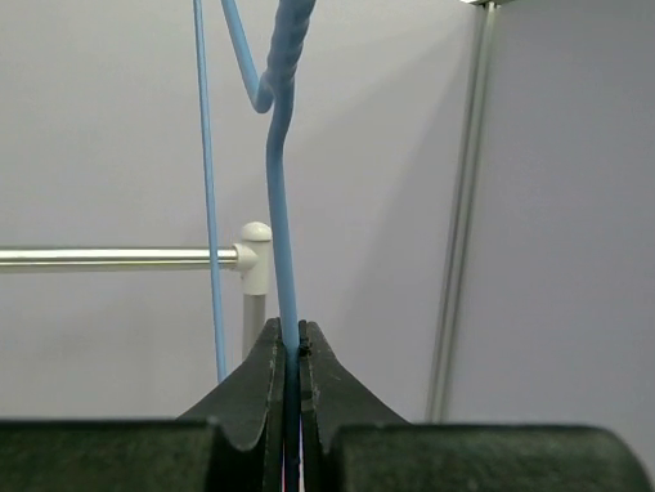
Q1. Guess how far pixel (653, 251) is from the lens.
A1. Approx. 738 millimeters

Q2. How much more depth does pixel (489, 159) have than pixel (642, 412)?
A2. Approx. 214 millimeters

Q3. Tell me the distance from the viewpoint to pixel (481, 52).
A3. Approx. 963 millimeters

